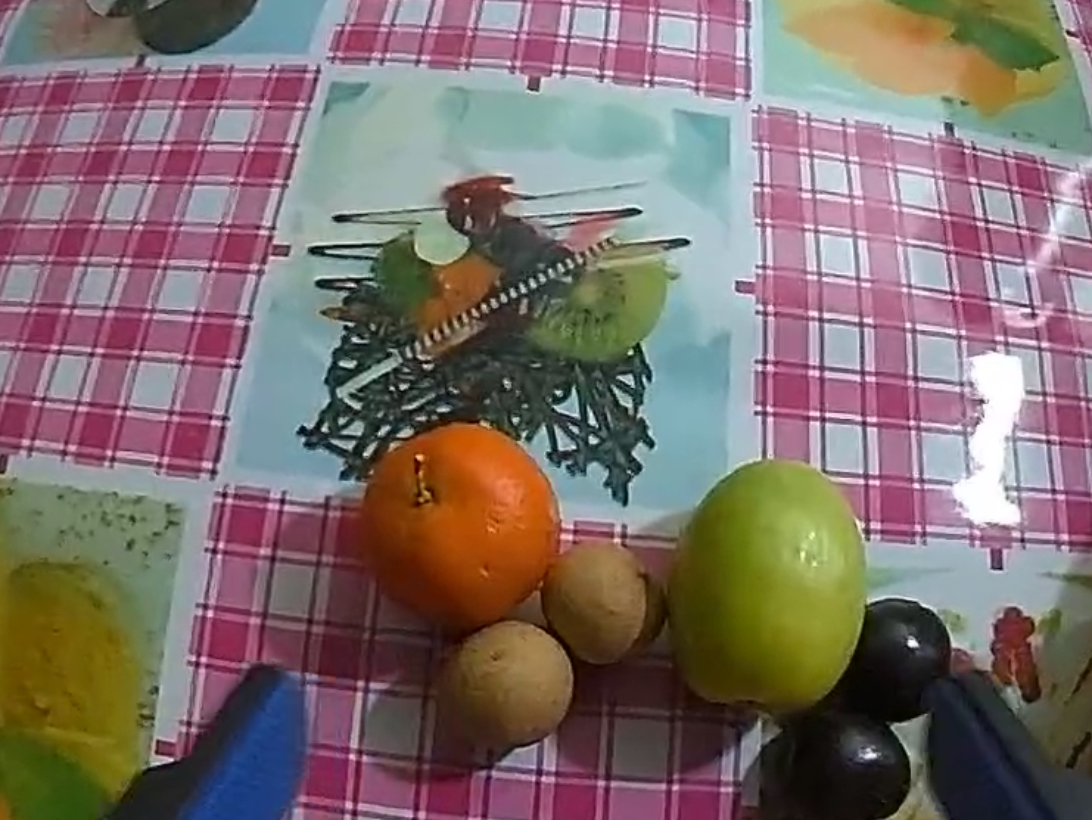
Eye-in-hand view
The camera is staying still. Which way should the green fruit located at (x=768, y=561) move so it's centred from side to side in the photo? Left
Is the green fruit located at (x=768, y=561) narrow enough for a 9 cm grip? Yes
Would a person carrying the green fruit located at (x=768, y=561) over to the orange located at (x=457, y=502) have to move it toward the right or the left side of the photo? Left
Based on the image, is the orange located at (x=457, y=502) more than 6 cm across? No
